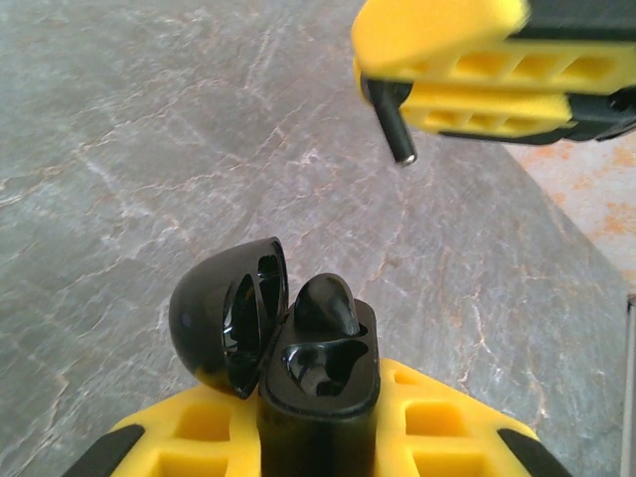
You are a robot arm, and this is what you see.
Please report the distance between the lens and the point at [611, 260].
55.7 centimetres.
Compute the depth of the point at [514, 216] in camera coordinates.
43.6 centimetres.
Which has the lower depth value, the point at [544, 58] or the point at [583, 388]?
The point at [544, 58].
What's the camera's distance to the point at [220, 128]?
26.5 centimetres.
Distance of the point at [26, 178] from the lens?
18.0 centimetres.
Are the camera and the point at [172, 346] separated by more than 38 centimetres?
No.
